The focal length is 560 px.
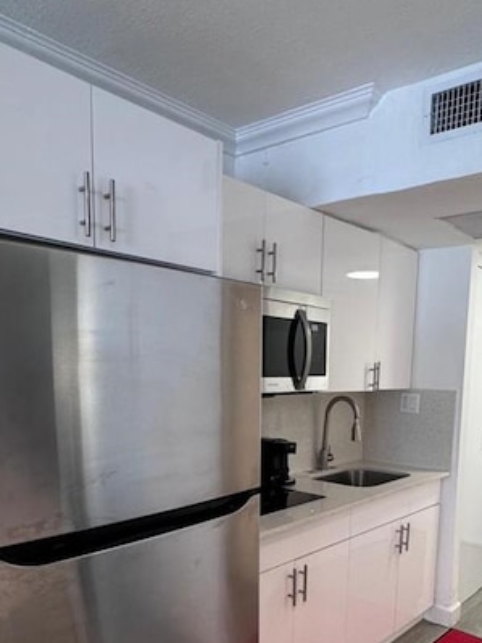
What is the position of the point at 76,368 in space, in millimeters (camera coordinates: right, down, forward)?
(-329, 108, 1175)

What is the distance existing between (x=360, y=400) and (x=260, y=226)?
1515 millimetres

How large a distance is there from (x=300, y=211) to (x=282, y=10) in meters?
0.75

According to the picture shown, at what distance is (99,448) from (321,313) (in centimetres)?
150

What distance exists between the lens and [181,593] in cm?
129

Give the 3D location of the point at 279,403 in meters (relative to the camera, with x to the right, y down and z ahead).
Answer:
(0.21, 0.45, 2.89)

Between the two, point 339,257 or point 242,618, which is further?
point 339,257

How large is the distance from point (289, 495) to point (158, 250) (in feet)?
4.41

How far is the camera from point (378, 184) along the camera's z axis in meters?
2.31

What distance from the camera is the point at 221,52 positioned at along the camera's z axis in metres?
2.10

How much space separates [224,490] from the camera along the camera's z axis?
4.69 ft

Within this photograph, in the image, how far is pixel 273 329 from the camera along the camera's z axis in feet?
7.41

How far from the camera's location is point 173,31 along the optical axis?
2.00 meters

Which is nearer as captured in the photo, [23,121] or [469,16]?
[23,121]

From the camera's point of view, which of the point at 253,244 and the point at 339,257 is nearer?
the point at 253,244

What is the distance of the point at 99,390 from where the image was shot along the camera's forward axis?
120 centimetres

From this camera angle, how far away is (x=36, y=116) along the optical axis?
1.46m

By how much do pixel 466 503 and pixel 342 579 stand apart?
1235mm

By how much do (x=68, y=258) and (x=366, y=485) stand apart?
2.31m

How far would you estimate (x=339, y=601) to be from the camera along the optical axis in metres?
2.24

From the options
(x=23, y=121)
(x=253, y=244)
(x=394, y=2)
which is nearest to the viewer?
(x=23, y=121)

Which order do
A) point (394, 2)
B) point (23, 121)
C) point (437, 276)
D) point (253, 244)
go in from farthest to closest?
point (437, 276), point (253, 244), point (394, 2), point (23, 121)

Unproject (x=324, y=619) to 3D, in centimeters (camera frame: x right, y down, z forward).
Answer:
(36, 127, 217)
